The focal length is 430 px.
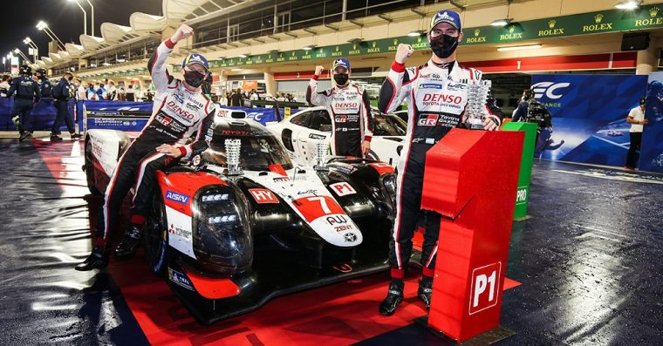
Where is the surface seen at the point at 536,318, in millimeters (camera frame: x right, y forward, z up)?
(1246, 2605, -884)

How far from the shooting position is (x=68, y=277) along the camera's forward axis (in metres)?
2.83

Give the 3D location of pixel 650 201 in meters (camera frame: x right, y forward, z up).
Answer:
(4.78, 6.43, -0.43)

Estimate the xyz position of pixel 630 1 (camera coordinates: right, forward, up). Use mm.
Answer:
(7043, 10125, 4051)

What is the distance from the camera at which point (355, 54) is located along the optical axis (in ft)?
59.0

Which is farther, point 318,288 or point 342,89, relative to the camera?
point 342,89

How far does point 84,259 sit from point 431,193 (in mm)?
2582

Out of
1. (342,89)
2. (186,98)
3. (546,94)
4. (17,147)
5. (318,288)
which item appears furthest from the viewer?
(546,94)

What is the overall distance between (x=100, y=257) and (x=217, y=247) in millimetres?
1240

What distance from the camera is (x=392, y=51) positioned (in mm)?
16391

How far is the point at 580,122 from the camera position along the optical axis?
11.5 meters

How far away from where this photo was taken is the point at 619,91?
1083cm

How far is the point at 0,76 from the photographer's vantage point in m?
19.0

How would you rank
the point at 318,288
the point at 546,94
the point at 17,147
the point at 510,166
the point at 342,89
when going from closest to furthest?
the point at 510,166 → the point at 318,288 → the point at 342,89 → the point at 17,147 → the point at 546,94

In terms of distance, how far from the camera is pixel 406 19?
1628 cm

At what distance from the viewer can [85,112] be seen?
29.1 ft

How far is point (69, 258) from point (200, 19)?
32359mm

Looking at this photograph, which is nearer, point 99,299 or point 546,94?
point 99,299

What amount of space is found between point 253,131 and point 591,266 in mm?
3076

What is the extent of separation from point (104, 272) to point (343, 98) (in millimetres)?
3043

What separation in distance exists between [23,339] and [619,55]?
14.5 m

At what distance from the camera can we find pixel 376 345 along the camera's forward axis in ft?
7.17
